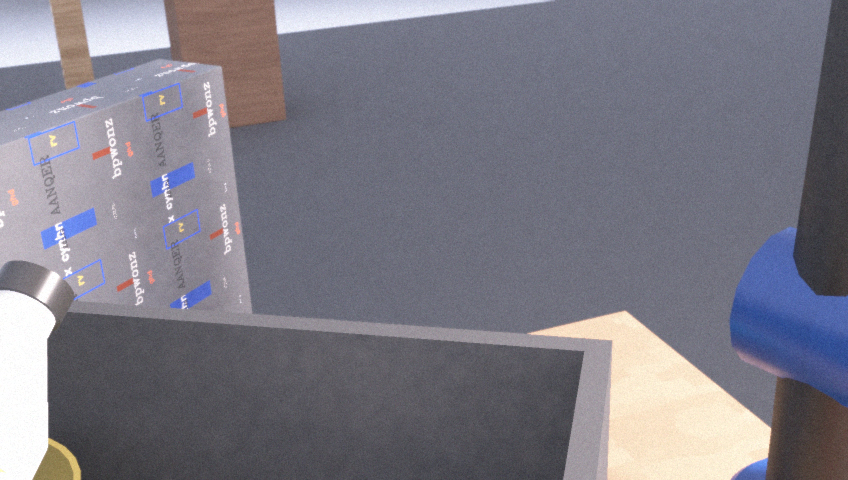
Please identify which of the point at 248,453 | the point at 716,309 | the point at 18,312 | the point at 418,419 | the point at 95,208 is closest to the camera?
the point at 18,312

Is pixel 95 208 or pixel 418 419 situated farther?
pixel 95 208

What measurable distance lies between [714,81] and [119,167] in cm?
355.1

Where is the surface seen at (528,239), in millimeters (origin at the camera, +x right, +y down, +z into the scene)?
(267, -1, 2600)

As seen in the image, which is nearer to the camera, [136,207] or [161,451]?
[161,451]

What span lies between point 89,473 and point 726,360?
1688 mm

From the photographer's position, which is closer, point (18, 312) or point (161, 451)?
point (18, 312)

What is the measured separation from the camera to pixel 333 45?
467.6cm

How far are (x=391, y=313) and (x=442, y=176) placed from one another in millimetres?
867

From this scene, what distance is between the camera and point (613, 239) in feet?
8.456

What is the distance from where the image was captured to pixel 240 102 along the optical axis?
3.553 m

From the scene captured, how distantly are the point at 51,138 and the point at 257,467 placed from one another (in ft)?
0.690

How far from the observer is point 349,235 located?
2.671m

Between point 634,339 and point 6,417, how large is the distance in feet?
2.035

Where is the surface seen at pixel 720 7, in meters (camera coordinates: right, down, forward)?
(1.478, -1.159, 5.077)

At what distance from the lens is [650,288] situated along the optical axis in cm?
232.2

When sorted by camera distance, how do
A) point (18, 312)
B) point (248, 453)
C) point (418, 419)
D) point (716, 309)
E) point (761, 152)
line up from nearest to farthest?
point (18, 312), point (418, 419), point (248, 453), point (716, 309), point (761, 152)

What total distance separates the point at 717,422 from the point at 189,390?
1.418ft

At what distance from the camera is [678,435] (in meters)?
0.747

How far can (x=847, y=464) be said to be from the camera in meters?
0.566

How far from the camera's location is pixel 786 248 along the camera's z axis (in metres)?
0.566

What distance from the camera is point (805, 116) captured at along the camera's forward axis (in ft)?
11.236

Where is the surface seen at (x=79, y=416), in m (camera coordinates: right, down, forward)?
(-0.174, 0.089, 0.513)
